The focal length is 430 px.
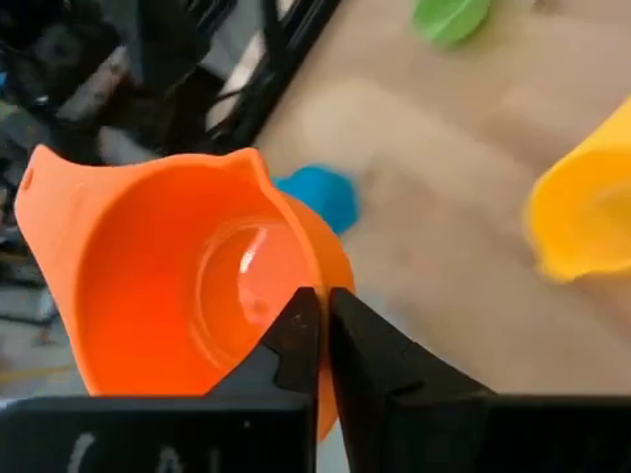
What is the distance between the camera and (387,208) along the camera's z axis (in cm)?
35.6

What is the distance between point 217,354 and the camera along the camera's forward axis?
6.14 inches

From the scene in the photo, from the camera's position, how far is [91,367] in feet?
0.437

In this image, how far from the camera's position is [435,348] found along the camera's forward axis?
0.944ft

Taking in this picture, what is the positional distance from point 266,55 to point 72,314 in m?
0.454

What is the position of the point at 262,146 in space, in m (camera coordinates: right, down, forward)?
(-0.068, -0.113, 0.535)

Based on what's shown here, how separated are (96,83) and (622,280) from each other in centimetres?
30.3

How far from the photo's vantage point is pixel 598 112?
26.0cm

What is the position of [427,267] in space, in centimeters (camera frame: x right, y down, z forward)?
(7.9, 2.2, 31.1)

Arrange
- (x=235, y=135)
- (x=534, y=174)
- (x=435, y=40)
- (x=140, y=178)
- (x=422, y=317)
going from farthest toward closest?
(x=235, y=135)
(x=435, y=40)
(x=422, y=317)
(x=534, y=174)
(x=140, y=178)

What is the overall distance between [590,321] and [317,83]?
366 millimetres

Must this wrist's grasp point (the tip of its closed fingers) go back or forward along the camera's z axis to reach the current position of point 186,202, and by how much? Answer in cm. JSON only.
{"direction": "forward", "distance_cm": 3.2}

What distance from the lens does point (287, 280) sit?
0.147 m

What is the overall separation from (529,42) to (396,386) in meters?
0.321

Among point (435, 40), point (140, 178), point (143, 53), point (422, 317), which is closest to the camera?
point (140, 178)

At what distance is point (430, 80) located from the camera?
14.31 inches

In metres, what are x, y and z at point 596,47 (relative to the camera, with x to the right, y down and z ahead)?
(0.171, -0.115, 0.272)

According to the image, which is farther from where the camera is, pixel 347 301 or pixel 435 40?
pixel 435 40

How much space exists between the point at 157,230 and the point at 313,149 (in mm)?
326

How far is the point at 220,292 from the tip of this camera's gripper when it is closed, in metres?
0.062

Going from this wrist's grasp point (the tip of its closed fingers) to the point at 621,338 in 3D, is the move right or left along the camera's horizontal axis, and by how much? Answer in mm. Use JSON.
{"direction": "right", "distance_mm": 148}

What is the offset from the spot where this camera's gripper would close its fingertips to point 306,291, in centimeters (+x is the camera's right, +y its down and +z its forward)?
(-0.4, -0.7, -0.5)

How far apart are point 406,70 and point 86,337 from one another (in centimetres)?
34.8

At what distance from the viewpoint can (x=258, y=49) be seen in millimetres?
615

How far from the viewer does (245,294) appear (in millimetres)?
156

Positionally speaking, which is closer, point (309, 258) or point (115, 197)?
point (309, 258)

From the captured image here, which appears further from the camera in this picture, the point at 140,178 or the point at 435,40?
the point at 435,40
